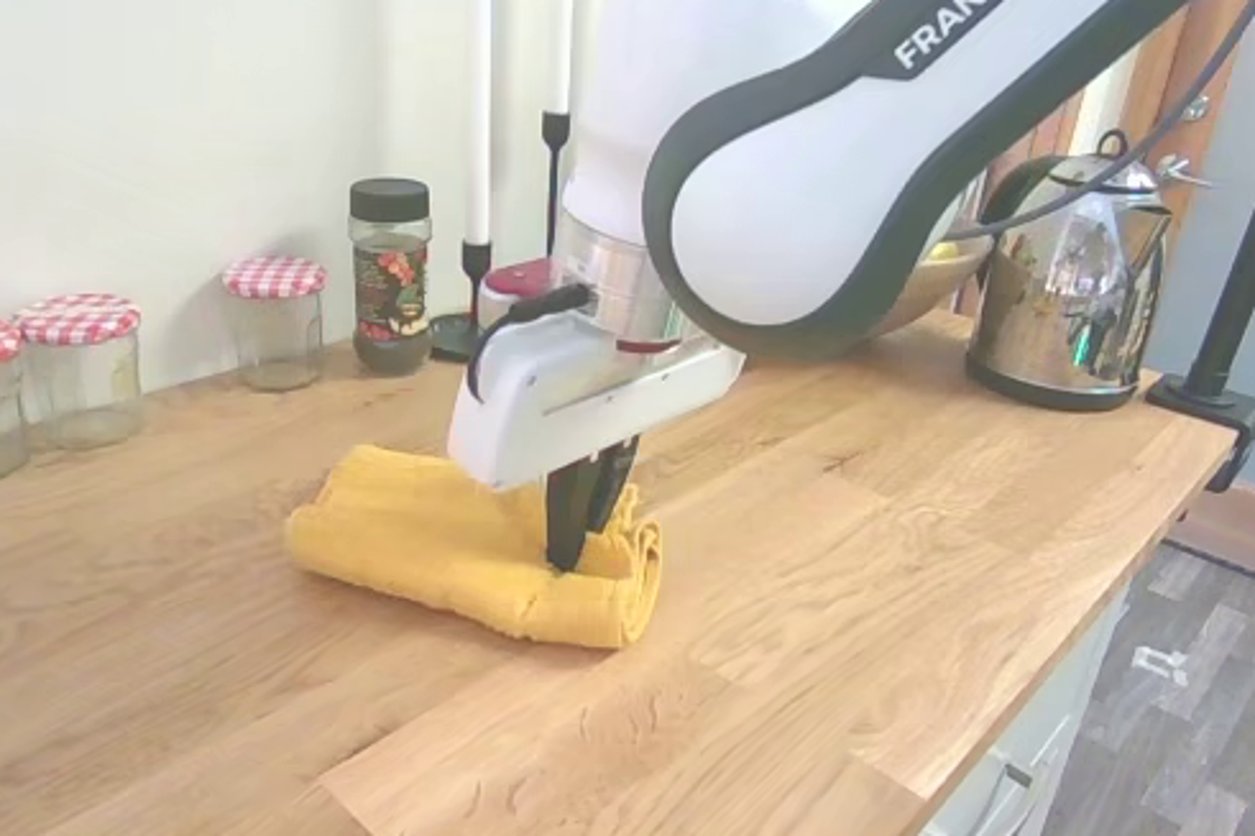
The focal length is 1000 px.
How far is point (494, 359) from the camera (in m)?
0.453
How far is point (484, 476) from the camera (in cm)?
47.3
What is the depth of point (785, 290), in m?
0.331
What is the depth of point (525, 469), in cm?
48.7
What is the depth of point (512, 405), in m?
0.456
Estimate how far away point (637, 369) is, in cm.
52.2
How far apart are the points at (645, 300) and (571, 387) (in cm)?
5.7
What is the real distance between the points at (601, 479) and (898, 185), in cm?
28.3
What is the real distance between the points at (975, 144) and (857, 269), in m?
0.050
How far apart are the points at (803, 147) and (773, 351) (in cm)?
7.5
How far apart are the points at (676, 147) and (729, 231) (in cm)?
3.9
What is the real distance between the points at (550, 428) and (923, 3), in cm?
25.6
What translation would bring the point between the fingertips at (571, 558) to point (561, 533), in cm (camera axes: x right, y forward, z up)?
-0.7, -2.0, 1.8
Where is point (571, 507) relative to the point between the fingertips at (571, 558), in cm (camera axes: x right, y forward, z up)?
-0.1, -3.9, 3.5
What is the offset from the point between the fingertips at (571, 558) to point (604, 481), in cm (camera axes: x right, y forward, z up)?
1.7, -3.8, 5.0
